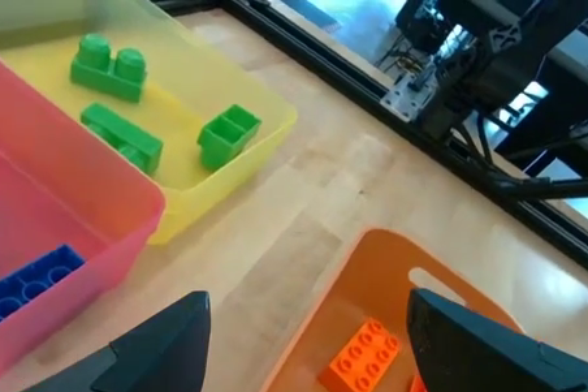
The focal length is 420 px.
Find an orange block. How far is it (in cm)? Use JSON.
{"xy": [351, 375], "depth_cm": 27.8}
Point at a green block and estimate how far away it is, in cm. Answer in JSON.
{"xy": [112, 77], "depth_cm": 38.0}
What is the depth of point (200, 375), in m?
0.097
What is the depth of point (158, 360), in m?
0.072
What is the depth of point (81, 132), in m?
0.256
